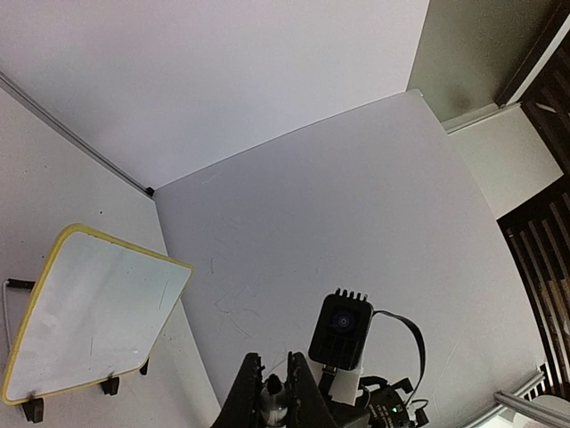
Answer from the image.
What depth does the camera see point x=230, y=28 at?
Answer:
20.6 inches
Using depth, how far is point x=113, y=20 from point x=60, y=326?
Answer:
18.7 inches
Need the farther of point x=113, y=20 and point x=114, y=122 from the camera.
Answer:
Point x=114, y=122
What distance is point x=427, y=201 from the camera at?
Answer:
32.7 inches
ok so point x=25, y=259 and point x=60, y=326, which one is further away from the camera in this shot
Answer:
Point x=25, y=259
